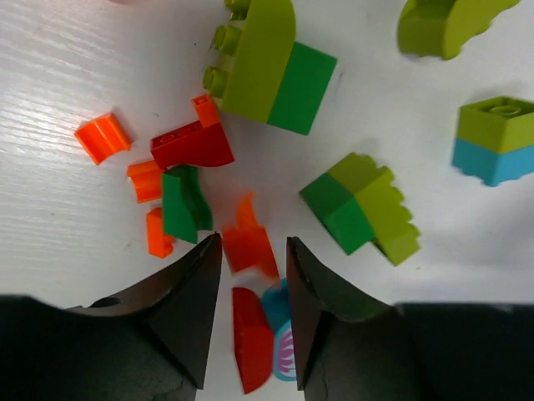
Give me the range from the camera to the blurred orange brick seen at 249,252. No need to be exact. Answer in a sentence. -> The camera depth at the blurred orange brick seen at 249,252 is 16 cm.
